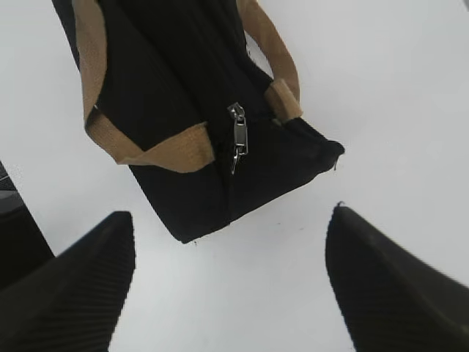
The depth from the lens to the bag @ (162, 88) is 24.6 centimetres.
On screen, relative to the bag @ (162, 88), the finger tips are lower.
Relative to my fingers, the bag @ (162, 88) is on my left.
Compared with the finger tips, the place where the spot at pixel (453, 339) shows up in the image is lower.
